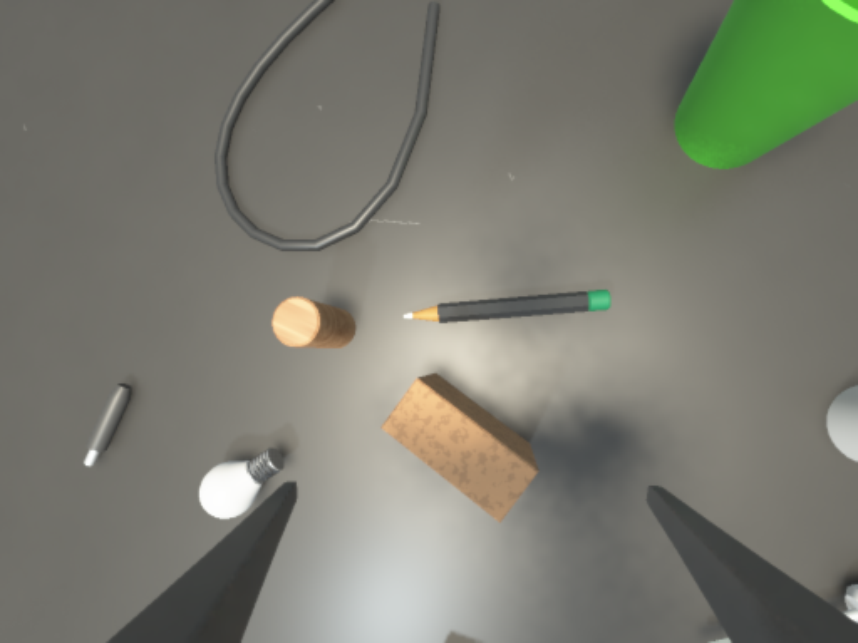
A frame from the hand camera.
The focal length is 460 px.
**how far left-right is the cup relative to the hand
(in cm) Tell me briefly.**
Something like 10.7 centimeters right.

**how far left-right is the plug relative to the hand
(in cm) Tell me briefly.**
Something like 19.5 centimeters left.

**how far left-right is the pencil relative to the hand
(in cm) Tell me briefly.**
Something like 3.3 centimeters right.

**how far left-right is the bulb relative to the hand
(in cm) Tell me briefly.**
Something like 10.8 centimeters left.

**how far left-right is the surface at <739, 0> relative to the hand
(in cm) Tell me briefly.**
Something like 9.6 centimeters right.

